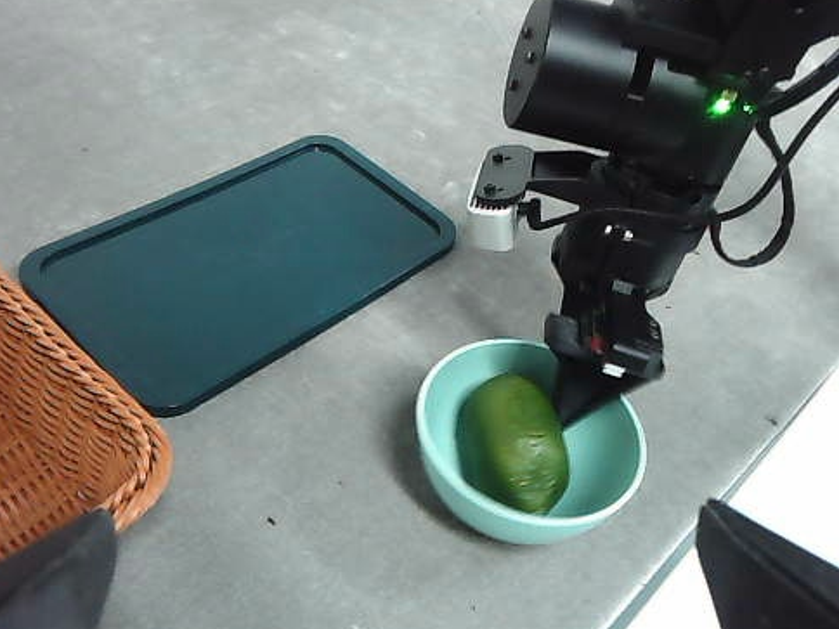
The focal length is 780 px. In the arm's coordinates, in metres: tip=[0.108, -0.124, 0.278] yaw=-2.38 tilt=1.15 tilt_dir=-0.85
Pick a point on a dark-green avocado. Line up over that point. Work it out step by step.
Dark-green avocado: at (513, 442)
Spot straight below the gripper: below the image
Error right in the image ≈ 0.074 m
Error up in the image ≈ 0.185 m
Image right, in the arm's axes = (cos(yaw), sin(yaw)) = (cos(-2.38), sin(-2.38)) = (-0.724, -0.690)
Image up, in the arm's axes = (-sin(yaw), cos(yaw)) = (0.690, -0.724)
Move = error right * image right + error up * image up = 0.074 * (-0.724, -0.690) + 0.185 * (0.690, -0.724) = (0.074, -0.185) m
Goal = tip + move = (0.108, -0.124) + (0.074, -0.185) = (0.182, -0.309) m
Distance to move = sqrt(0.074^2 + (-0.185)^2) = 0.199 m
Lined up already (within 0.02 m)? 0.199 >= 0.02, so no
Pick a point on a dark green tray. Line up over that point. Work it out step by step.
Dark green tray: at (243, 259)
Spot straight below the gripper: below the image
Error right in the image ≈ -0.092 m
Error up in the image ≈ 0.357 m
Image right, in the arm's axes = (cos(yaw), sin(yaw)) = (cos(-2.38), sin(-2.38)) = (-0.724, -0.690)
Image up, in the arm's axes = (-sin(yaw), cos(yaw)) = (0.690, -0.724)
Move = error right * image right + error up * image up = -0.092 * (-0.724, -0.690) + 0.357 * (0.690, -0.724) = (0.313, -0.195) m
Goal = tip + move = (0.108, -0.124) + (0.313, -0.195) = (0.421, -0.319) m
Distance to move = sqrt(0.313^2 + (-0.195)^2) = 0.369 m
Lined up already (within 0.02 m)? 0.369 >= 0.02, so no
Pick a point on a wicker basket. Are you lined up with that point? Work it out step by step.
Wicker basket: at (35, 442)
Spot straight below the gripper: below the image
Error right in the image ≈ -0.174 m
Error up in the image ≈ 0.188 m
Image right, in the arm's axes = (cos(yaw), sin(yaw)) = (cos(-2.38), sin(-2.38)) = (-0.724, -0.690)
Image up, in the arm's axes = (-sin(yaw), cos(yaw)) = (0.690, -0.724)
Move = error right * image right + error up * image up = -0.174 * (-0.724, -0.690) + 0.188 * (0.690, -0.724) = (0.256, -0.016) m
Goal = tip + move = (0.108, -0.124) + (0.256, -0.016) = (0.364, -0.140) m
Distance to move = sqrt(0.256^2 + (-0.016)^2) = 0.256 m
Lined up (within 0.02 m)? 0.256 >= 0.02, so no
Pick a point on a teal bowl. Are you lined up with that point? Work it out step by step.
Teal bowl: at (432, 427)
Spot straight below the gripper: below the image
Error right in the image ≈ 0.035 m
Error up in the image ≈ 0.211 m
Image right, in the arm's axes = (cos(yaw), sin(yaw)) = (cos(-2.38), sin(-2.38)) = (-0.724, -0.690)
Image up, in the arm's axes = (-sin(yaw), cos(yaw)) = (0.690, -0.724)
Move = error right * image right + error up * image up = 0.035 * (-0.724, -0.690) + 0.211 * (0.690, -0.724) = (0.120, -0.177) m
Goal = tip + move = (0.108, -0.124) + (0.120, -0.177) = (0.228, -0.301) m
Distance to move = sqrt(0.120^2 + (-0.177)^2) = 0.214 m
Lined up (within 0.02 m)? 0.214 >= 0.02, so no
